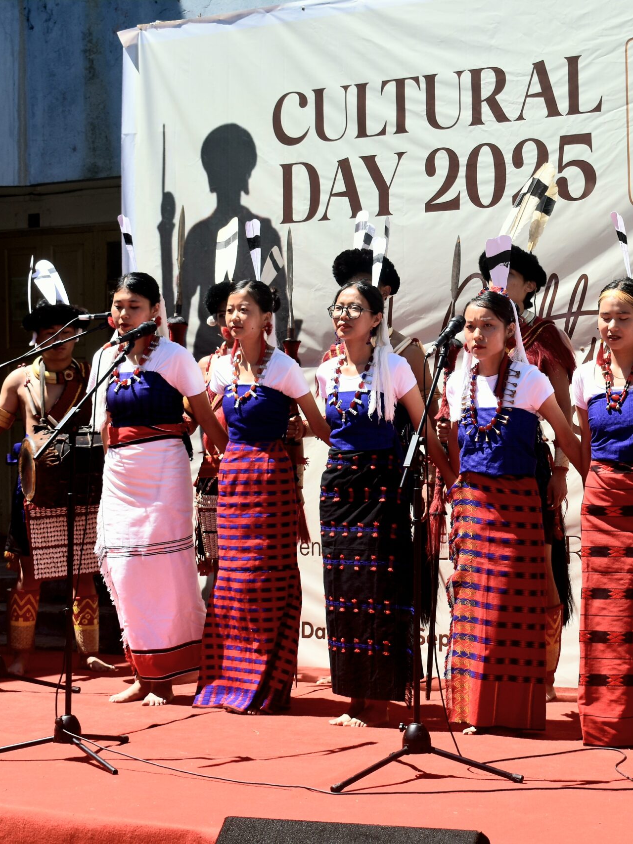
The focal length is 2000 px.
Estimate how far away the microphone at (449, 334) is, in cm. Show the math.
Edge pixels: (463, 315), (436, 351)
Actual size parallel to the image plane ~ 15.0 cm
Apparent size = sqrt((463 - 436)**2 + (351 - 315)**2) = 45 px
Depth = focal length * actual size / apparent size = 2000 * 15.0 / 45 = 666.7 cm
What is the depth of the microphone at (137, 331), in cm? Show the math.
Edge pixels: (112, 344), (158, 324)
Actual size parallel to the image plane ~ 16.4 cm
Apparent size = sqrt((158 - 112)**2 + (344 - 324)**2) = 50 px
Depth = focal length * actual size / apparent size = 2000 * 16.4 / 50 = 656.0 cm
